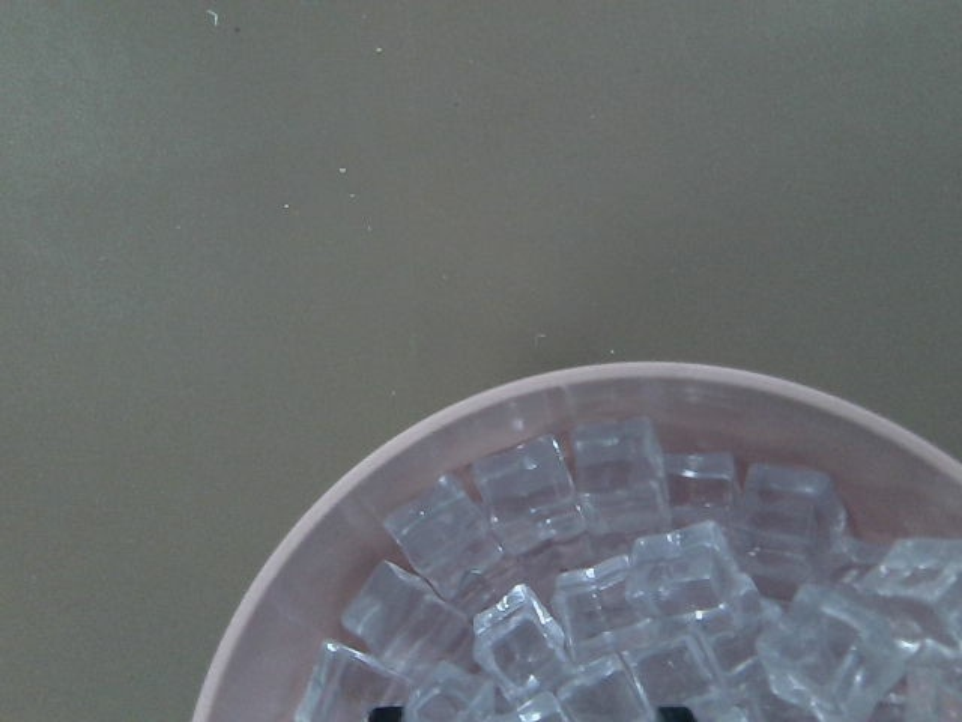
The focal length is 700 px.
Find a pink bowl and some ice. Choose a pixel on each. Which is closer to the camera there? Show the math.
Pink bowl: pixel (899, 488), depth: about 15.7 cm
Ice: pixel (526, 488), depth: about 18.4 cm
Depths: 15.7 < 18.4
Closer: pink bowl
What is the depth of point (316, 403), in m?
0.251
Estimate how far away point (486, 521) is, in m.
0.184
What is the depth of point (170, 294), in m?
0.261
